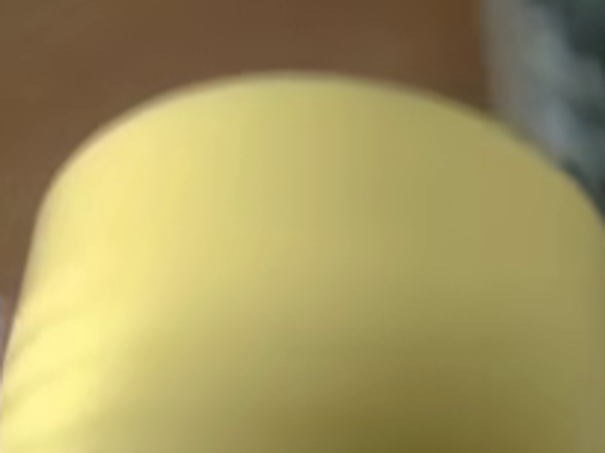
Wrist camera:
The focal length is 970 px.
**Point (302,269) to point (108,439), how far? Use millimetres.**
About 20 mm.

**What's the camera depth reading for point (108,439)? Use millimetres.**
Approximately 74 mm.

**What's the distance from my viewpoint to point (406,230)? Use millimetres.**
It's roughly 79 mm from the lens.

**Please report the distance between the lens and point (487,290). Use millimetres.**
It's roughly 79 mm from the lens.

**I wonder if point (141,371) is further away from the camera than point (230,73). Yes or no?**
No

